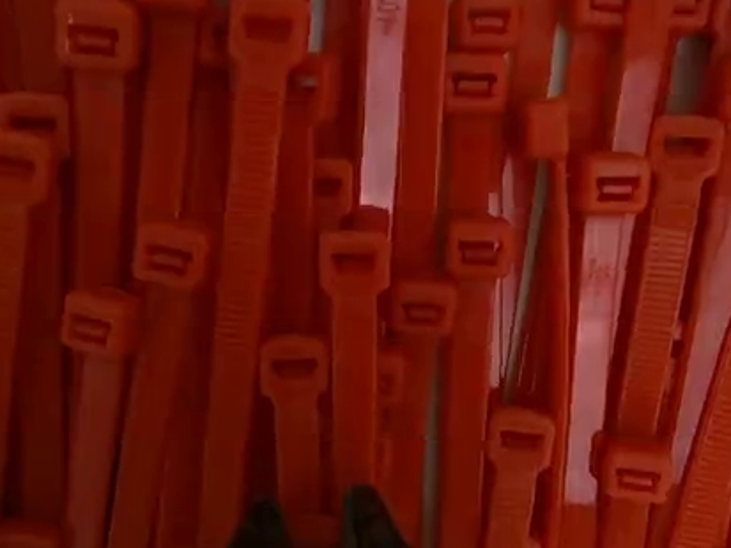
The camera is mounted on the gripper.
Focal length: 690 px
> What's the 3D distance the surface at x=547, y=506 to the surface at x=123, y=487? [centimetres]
~6.4 cm
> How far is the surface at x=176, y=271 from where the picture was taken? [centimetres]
~9.0 cm
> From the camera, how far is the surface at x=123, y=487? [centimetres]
~9.6 cm
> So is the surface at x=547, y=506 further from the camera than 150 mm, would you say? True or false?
false
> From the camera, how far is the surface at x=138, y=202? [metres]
~0.091 m
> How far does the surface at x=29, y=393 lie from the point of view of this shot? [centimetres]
~9.3 cm
